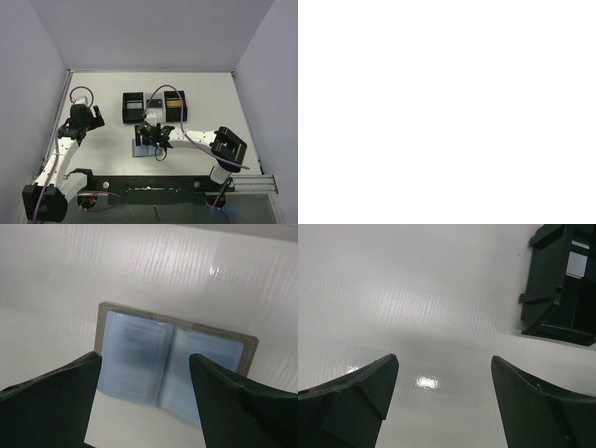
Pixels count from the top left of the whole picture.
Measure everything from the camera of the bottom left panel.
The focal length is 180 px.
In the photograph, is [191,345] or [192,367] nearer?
[192,367]

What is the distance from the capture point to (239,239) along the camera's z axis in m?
0.157

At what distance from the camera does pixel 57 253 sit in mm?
199

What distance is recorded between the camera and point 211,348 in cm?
17.3

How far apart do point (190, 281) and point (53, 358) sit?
18.7 centimetres

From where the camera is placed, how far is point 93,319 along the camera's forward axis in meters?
0.206

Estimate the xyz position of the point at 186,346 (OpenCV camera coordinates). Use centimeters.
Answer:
(3.8, 1.2, 18.0)

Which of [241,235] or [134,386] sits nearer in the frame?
[241,235]

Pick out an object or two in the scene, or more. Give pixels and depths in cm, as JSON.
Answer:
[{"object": "card holder", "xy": [175, 364], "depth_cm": 18.7}]

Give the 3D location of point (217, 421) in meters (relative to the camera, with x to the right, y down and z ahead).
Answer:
(0.035, 0.044, 0.091)

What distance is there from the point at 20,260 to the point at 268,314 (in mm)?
271

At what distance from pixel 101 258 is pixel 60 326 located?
94 mm

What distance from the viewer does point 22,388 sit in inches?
2.87

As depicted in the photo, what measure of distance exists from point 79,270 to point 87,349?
0.292 ft

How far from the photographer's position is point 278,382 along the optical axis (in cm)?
17.4

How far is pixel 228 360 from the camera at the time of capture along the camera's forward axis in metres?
0.172

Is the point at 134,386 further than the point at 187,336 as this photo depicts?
Yes

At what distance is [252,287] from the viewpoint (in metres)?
0.163
